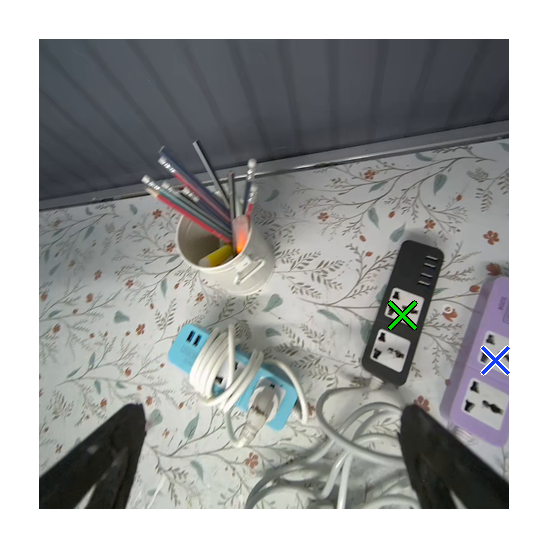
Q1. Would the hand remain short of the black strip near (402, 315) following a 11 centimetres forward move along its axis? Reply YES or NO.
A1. YES

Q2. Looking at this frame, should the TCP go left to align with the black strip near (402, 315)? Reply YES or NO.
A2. NO

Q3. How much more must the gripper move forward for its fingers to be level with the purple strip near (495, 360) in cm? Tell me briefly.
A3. The purple strip near (495, 360) is 13.9 centimetres ahead.

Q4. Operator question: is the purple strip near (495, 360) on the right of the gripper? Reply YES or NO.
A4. YES

